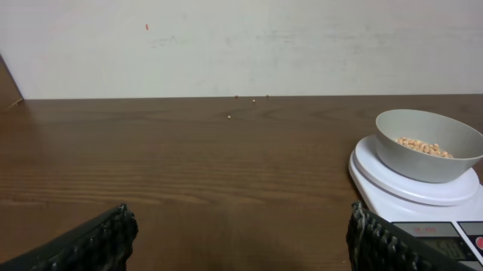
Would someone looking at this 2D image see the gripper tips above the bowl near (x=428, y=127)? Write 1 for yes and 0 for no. 0
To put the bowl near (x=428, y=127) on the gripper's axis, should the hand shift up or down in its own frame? Down
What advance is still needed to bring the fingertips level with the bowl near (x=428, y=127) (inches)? Approx. 9 in
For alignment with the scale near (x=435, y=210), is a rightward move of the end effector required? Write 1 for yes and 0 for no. 1
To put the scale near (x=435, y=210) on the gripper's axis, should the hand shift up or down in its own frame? Down
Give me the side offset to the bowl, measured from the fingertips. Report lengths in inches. Right by 10 in
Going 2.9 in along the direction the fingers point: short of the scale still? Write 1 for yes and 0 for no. 1
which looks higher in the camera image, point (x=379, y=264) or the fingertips The fingertips
